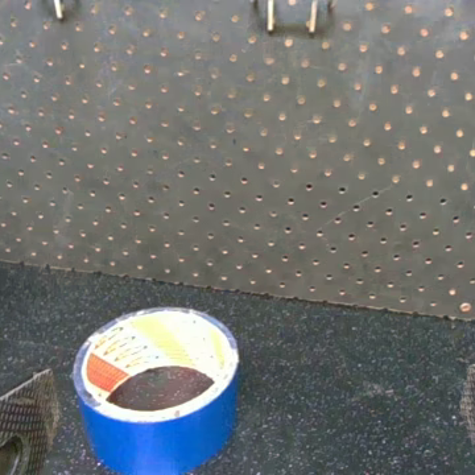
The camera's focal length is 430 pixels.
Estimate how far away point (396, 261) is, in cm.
35.1
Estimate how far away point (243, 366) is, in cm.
31.2
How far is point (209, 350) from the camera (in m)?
0.284
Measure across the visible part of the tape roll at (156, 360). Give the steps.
Real span ≈ 8.4 cm
Opposite edges: (77, 390), (235, 390)
Span in the image = 235 − 77 = 158 px
